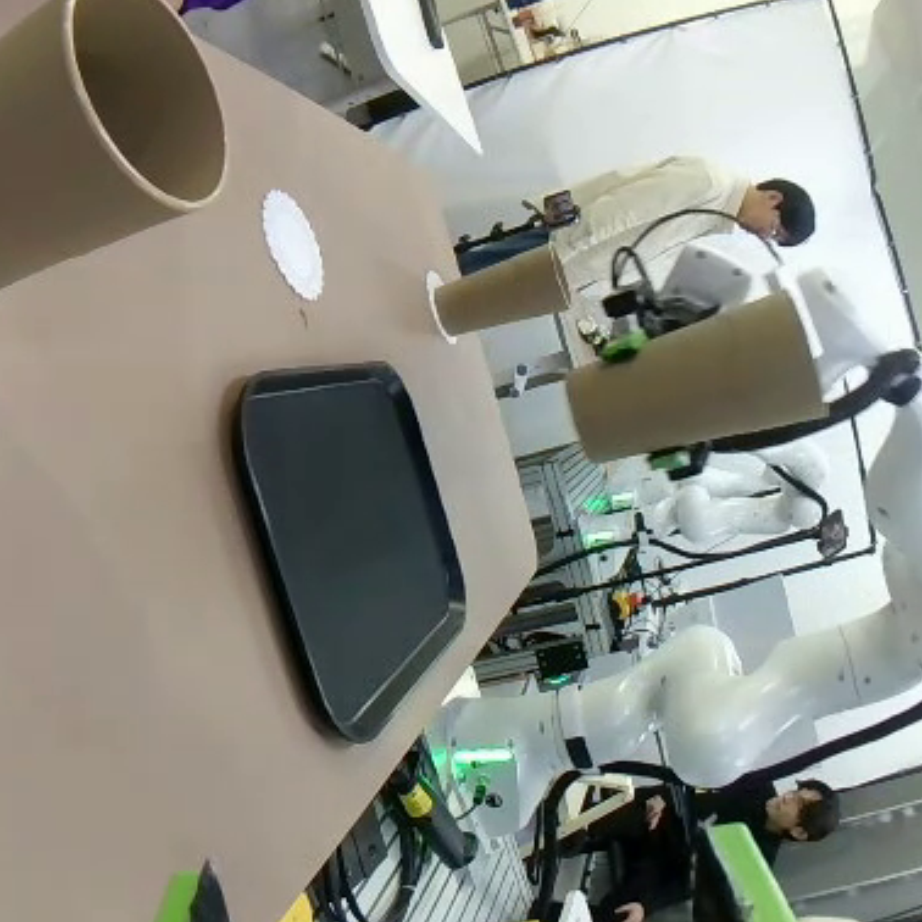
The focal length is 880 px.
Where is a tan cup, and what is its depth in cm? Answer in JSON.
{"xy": [76, 135], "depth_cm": 20.3}
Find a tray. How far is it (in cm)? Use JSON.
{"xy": [330, 447], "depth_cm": 71.0}
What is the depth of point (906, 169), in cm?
359.4
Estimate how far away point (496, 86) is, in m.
3.206
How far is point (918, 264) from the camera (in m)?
3.677
